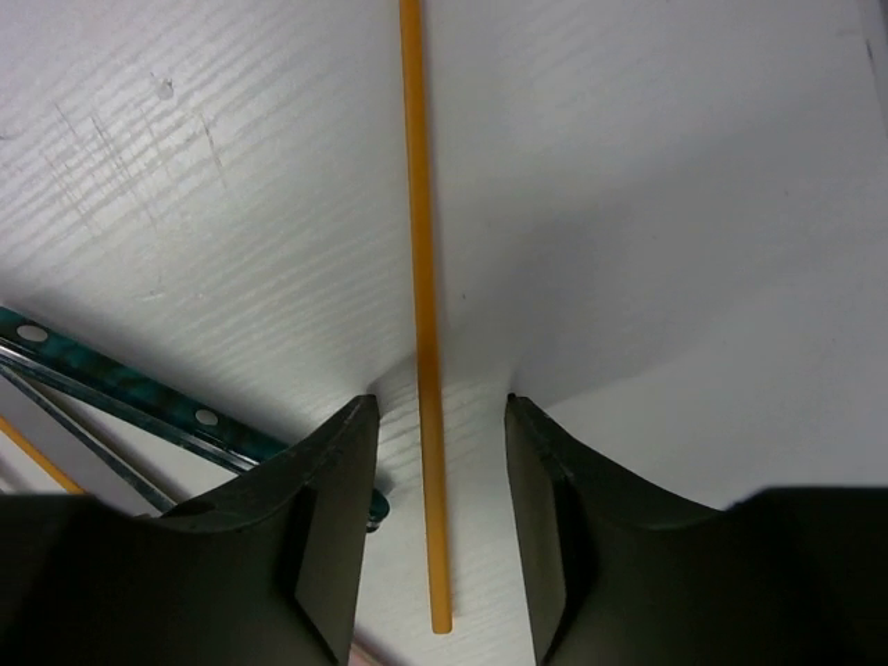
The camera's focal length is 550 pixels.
Q1. Which way do you tap the teal knife at <125, 396>, left or right in this view, to close the gap between it and the orange utensil handle at <422, 319>?
A1. right

Q2. In a selfie-style mirrored version of this photo, is the teal knife at <125, 396> on the right side?
A2. yes

